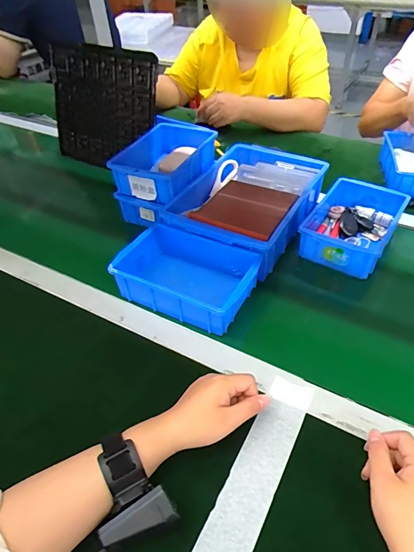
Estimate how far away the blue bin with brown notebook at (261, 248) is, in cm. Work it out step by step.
Edge pixels: (327, 163), (258, 280)
Actual span ≈ 25.8 cm
Span in the image = √((327 - 258)² + (280 - 163)²) = 136 px
Focal length ≈ 360 px
Distance from the camera = focal length · actual span / span in the image = 360 · 25.8 / 136 = 68.3 cm
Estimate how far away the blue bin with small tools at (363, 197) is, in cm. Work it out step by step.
Edge pixels: (368, 183), (326, 267)
Actual span ≈ 17.1 cm
Span in the image = √((368 - 326)² + (267 - 183)²) = 94 px
Distance from the camera = focal length · actual span / span in the image = 360 · 17.1 / 94 = 65.5 cm
